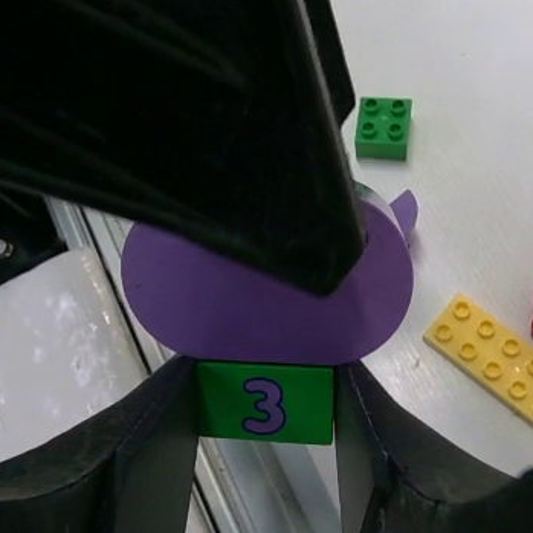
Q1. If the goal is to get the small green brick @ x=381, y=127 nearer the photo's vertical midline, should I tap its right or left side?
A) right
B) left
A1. A

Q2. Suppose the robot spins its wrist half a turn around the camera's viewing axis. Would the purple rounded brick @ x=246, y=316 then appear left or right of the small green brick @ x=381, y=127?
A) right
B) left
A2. A

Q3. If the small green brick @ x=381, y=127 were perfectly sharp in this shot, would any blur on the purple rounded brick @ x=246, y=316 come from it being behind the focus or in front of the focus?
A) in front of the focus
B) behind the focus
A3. A

